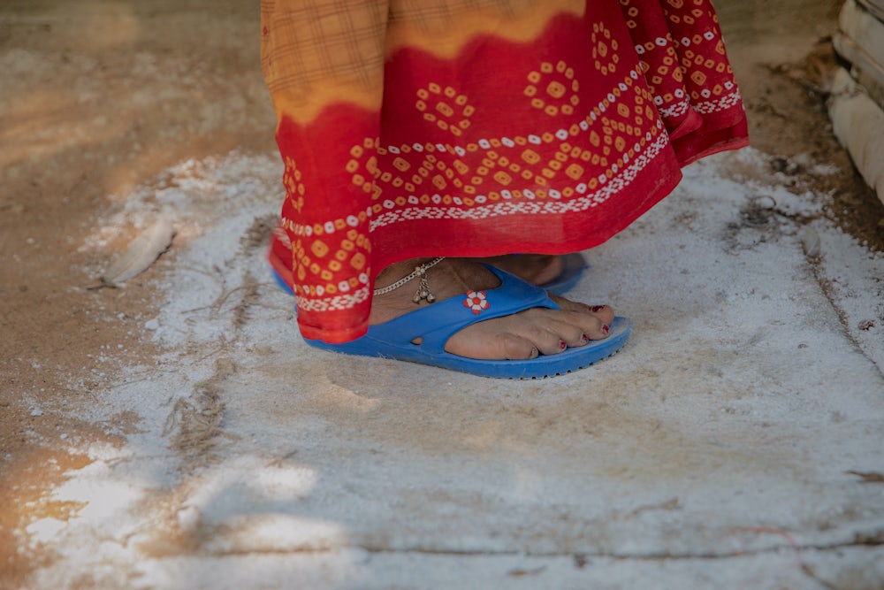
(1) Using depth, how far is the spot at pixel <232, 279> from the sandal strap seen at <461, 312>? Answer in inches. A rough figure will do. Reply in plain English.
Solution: About 10 inches, straight-line.
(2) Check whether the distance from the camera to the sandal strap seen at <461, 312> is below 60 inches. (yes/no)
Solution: Yes
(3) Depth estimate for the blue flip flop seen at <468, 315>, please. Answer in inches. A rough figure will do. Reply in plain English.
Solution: Roughly 36 inches.
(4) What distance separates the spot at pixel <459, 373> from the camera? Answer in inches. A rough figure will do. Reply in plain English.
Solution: I'd say 36 inches.
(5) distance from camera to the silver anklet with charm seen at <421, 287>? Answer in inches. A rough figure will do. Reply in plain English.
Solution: It's roughly 36 inches from the lens.
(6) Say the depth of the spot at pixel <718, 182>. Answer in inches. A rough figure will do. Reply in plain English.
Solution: Around 45 inches.
